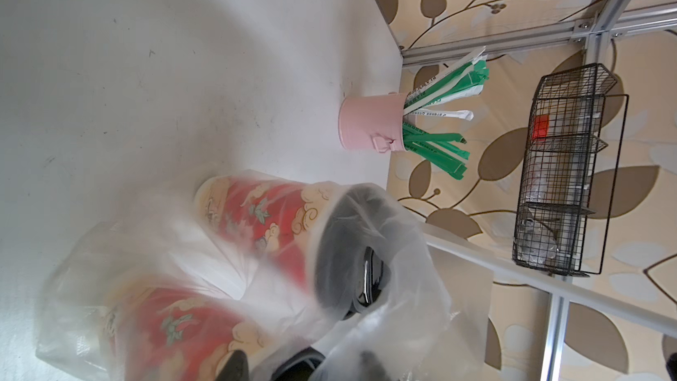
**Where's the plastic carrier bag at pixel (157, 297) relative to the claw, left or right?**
Left.

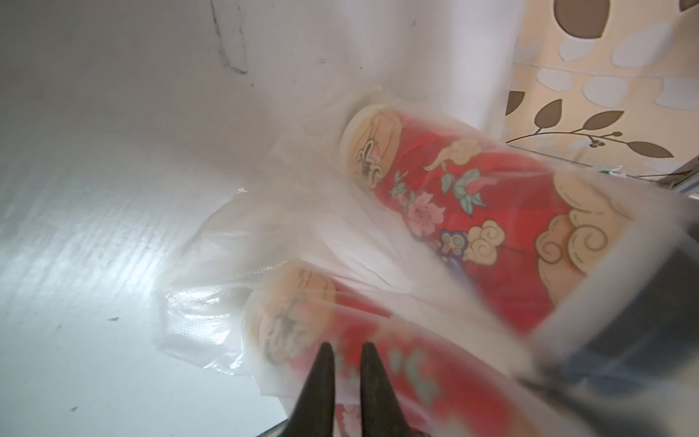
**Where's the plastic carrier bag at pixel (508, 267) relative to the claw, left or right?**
Right.

